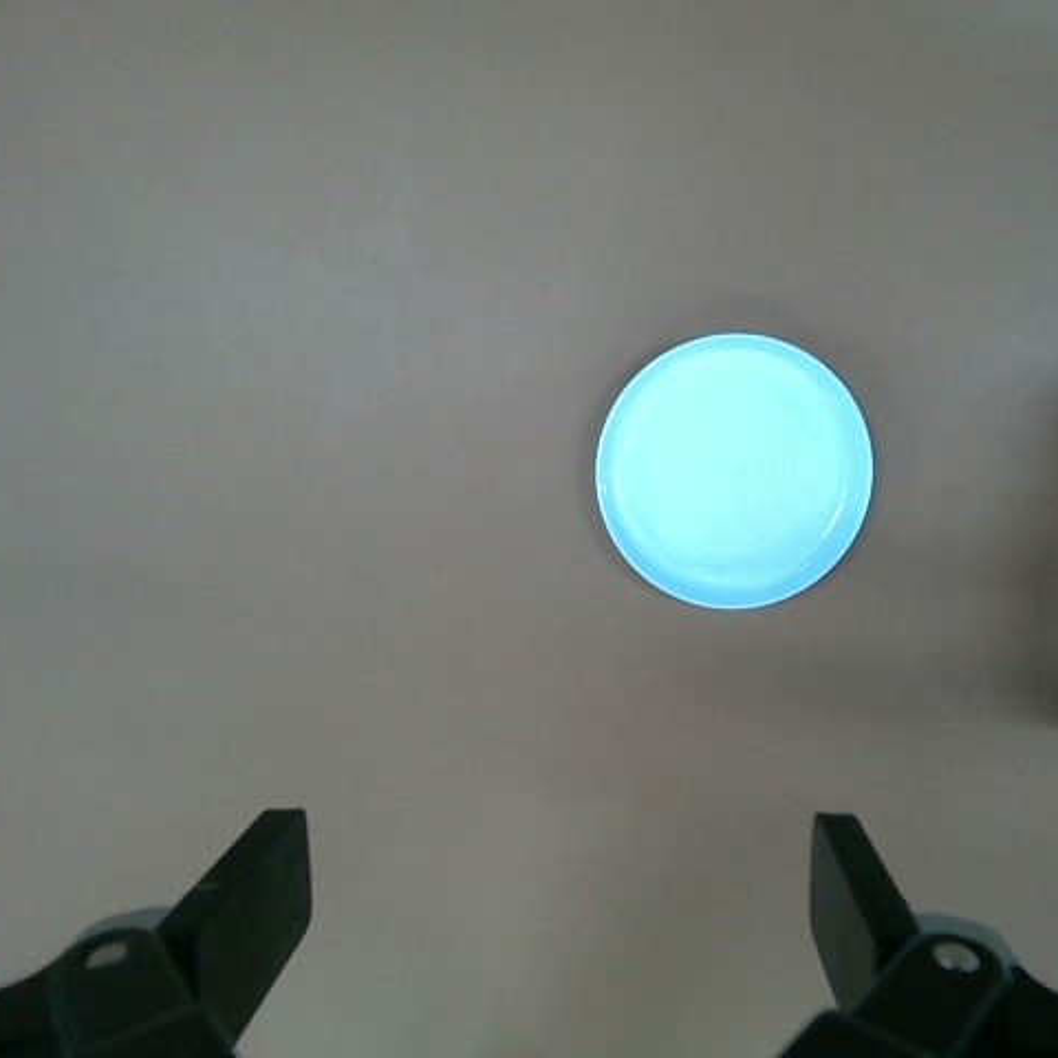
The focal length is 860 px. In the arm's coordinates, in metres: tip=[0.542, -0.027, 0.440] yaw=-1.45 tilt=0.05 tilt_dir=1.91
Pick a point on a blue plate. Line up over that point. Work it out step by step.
Blue plate: at (735, 472)
Where the gripper would land: (629, 567)
Offset right in the image: about 0.073 m
Offset up in the image: about 0.064 m
Image right, in the arm's axes = (cos(yaw), sin(yaw)) = (cos(-1.45), sin(-1.45)) = (0.121, -0.993)
Image up, in the arm's axes = (-sin(yaw), cos(yaw)) = (0.993, 0.121)
Move = offset right * image right + offset up * image up = 0.073 * (0.121, -0.993) + 0.064 * (0.993, 0.121) = (0.072, -0.065) m
New position = tip + move = (0.542, -0.027) + (0.072, -0.065) = (0.614, -0.092) m
Length of the move = sqrt(0.072^2 + (-0.065)^2) = 0.097 m
Lined up before moving (within 0.02 m)? 0.097 >= 0.02, so no
